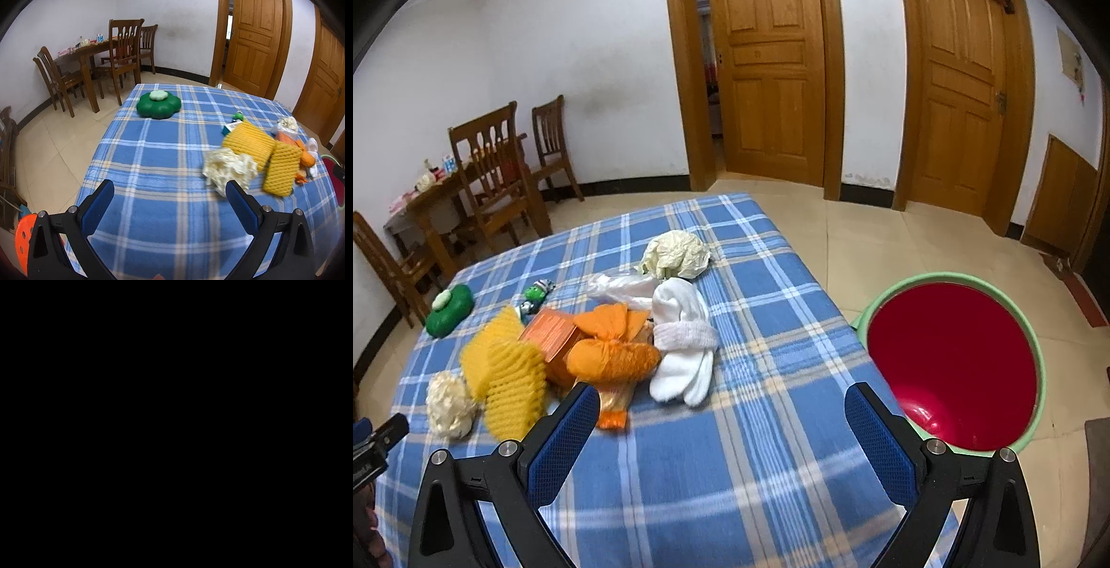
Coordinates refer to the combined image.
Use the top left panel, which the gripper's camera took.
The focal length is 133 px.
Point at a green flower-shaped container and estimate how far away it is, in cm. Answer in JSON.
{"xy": [158, 105], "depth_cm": 25.1}
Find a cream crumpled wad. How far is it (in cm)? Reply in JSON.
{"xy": [228, 168], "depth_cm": 13.9}
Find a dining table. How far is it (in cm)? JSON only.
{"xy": [86, 51], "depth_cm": 78.7}
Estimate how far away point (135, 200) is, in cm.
14.8
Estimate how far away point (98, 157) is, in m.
0.190
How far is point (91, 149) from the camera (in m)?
0.924
